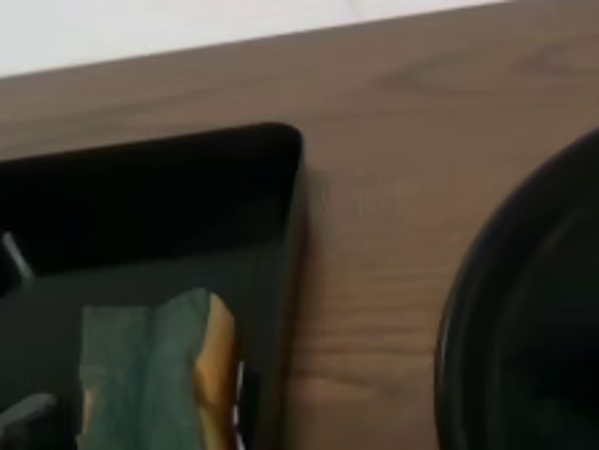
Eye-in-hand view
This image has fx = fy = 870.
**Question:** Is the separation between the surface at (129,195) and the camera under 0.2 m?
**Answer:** No

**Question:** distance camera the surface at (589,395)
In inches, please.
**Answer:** Approximately 11.8 in

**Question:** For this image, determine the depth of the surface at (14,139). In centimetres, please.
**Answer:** Approximately 57.9 cm

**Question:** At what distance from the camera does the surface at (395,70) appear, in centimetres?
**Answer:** Approximately 53.9 cm

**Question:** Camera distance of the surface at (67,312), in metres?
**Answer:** Approximately 0.415 m

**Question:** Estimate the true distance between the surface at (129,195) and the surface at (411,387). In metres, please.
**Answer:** Approximately 0.190 m

